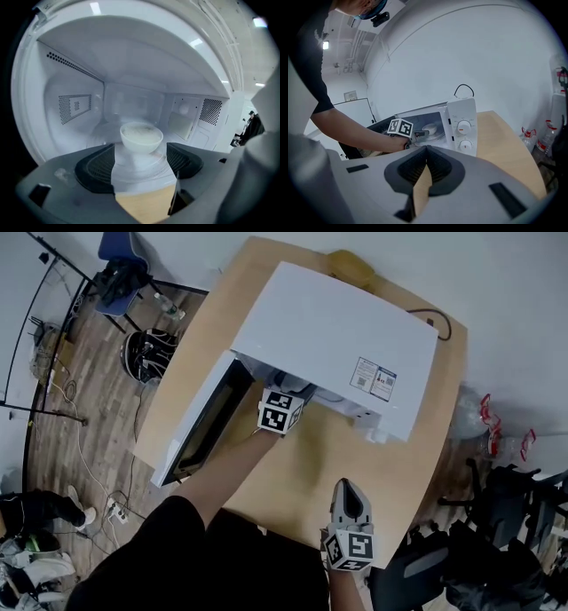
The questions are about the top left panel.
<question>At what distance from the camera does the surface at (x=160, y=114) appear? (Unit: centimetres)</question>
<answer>33 centimetres</answer>
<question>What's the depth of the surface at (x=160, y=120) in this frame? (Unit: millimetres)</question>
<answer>328 millimetres</answer>
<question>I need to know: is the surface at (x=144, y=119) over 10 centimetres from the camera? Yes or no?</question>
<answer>yes</answer>
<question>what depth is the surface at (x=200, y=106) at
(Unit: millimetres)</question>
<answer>151 millimetres</answer>
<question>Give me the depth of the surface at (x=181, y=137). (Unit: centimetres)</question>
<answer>20 centimetres</answer>
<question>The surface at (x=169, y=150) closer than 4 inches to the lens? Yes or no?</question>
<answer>yes</answer>
